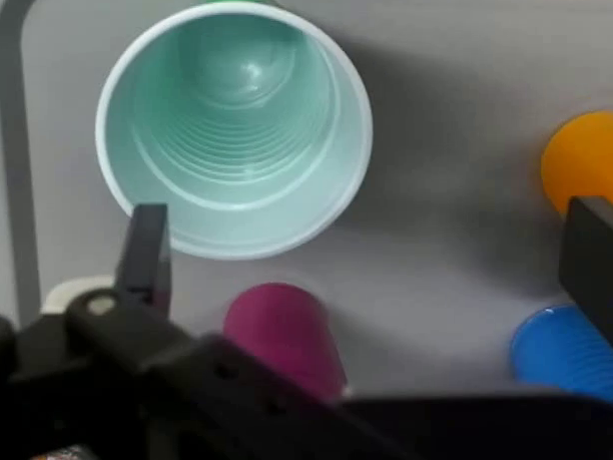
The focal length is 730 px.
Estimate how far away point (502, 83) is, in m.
0.362
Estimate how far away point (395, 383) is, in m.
0.436
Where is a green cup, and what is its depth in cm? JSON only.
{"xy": [235, 126], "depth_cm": 34.4}
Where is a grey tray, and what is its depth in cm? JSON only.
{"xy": [453, 24], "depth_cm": 35.1}
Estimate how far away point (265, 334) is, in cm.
36.1
